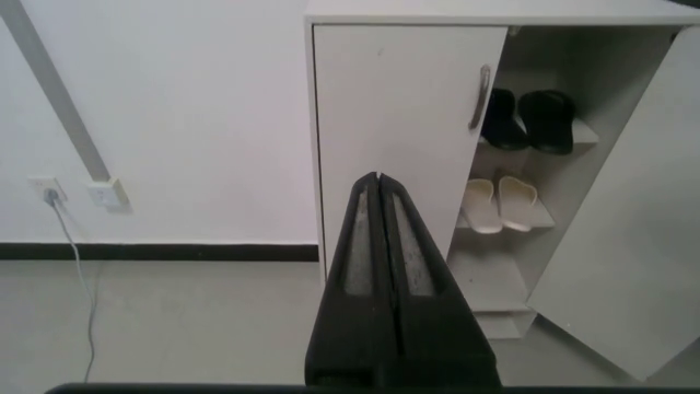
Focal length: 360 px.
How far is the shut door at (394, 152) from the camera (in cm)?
58.9
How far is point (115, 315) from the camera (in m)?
1.042
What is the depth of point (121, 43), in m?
0.763
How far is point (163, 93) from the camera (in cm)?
83.1
